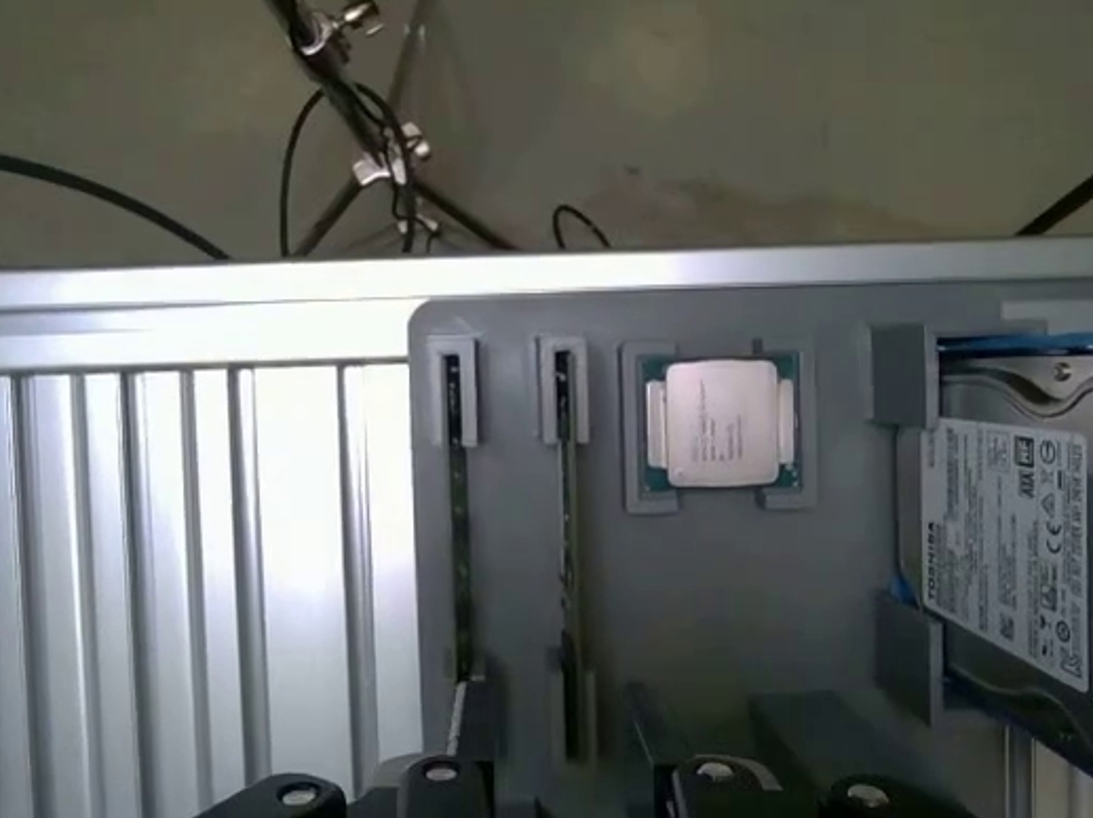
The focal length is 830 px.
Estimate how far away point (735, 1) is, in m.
1.158
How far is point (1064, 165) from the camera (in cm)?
115.9
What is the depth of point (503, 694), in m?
0.291
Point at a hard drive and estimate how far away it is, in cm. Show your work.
Pixel: (1034, 492)
Endpoints: (1033, 340), (1033, 732)
Span in pixels = 732 - 340 = 392 px
Physical span: about 10.3 cm
Depth = focal length * physical span / span in pixels = 830 * 10.3 / 392 = 21.8 cm
